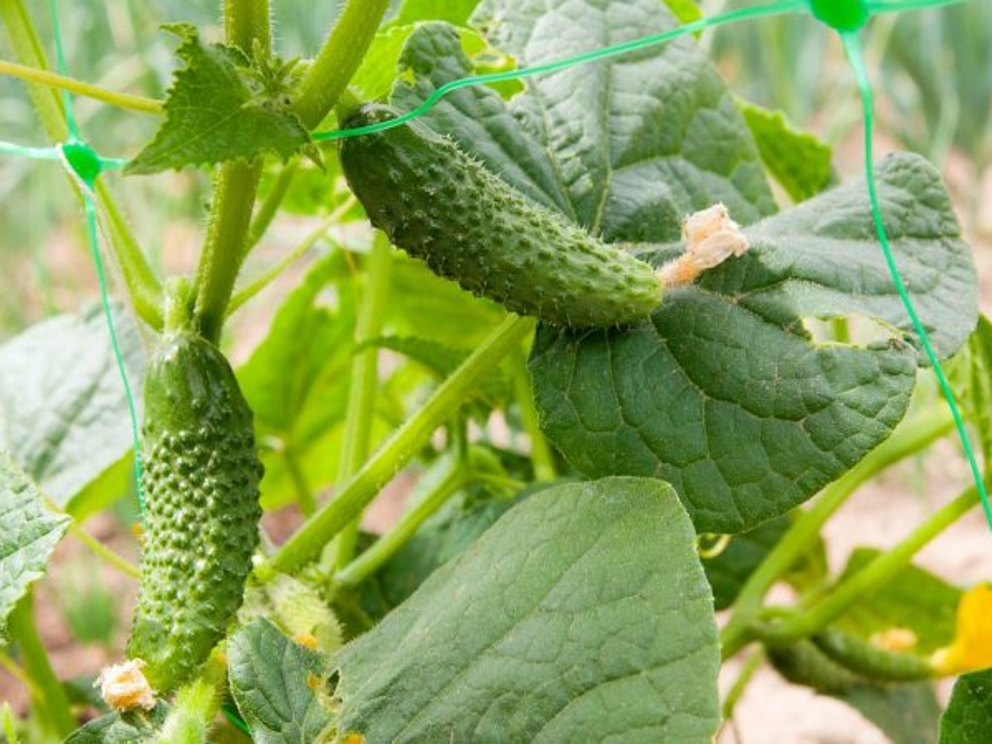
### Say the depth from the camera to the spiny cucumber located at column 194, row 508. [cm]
About 52.6 centimetres

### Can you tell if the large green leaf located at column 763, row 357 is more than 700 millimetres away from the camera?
No

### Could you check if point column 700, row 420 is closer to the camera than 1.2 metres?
Yes

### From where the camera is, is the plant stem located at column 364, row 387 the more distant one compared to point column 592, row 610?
Yes

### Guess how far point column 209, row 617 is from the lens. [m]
About 0.520 metres

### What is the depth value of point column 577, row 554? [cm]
About 50.8 centimetres

